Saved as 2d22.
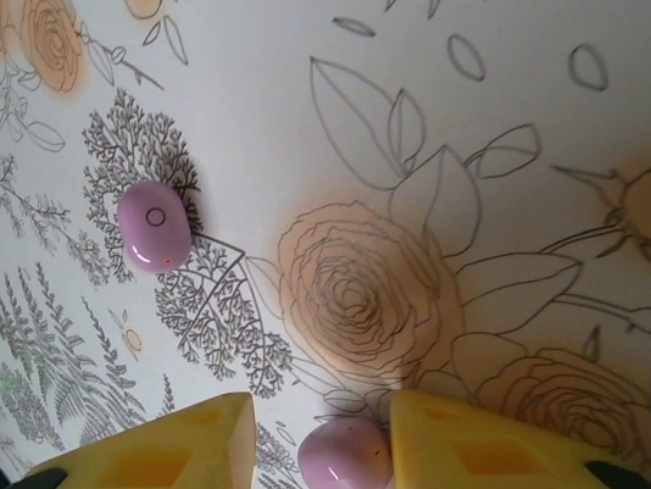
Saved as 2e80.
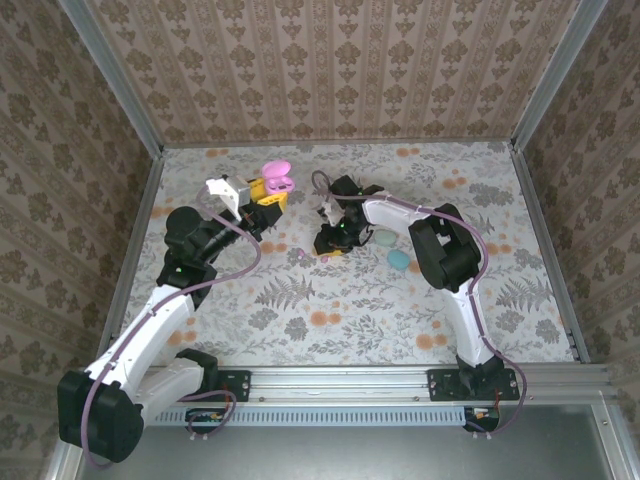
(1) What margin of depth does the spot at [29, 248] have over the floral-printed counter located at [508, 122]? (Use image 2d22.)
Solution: Approximately 10.8 cm.
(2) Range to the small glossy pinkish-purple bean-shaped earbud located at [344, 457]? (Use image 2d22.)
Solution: Approximately 9.7 cm.
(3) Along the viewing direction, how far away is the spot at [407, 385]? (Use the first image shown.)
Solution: Approximately 9.3 cm.
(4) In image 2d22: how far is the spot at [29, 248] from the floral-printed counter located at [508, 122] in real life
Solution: Approximately 17.5 cm.
